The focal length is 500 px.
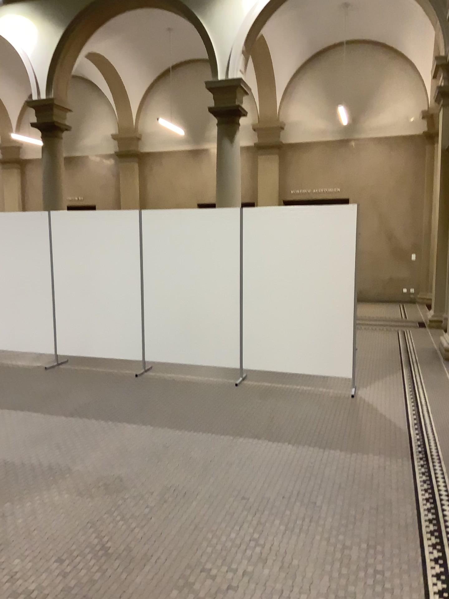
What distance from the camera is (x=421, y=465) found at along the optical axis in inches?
137

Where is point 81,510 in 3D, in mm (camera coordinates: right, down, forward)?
(-828, 1268, 2916)

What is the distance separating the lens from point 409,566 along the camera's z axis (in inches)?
94.3

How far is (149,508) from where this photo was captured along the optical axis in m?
2.94

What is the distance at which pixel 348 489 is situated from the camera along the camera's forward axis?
3162 mm

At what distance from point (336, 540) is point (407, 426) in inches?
70.2

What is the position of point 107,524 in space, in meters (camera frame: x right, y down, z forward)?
(-0.64, 1.28, 2.77)

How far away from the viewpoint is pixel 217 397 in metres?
4.77

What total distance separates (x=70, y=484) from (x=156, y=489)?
57 cm

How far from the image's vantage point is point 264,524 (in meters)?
2.77

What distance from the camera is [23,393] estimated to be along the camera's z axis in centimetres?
481

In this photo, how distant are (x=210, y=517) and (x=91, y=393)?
2348 millimetres

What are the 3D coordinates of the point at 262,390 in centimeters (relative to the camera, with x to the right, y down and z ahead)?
(38, 97, 493)

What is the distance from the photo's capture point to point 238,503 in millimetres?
3000

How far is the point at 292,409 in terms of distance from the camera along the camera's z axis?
4504 mm
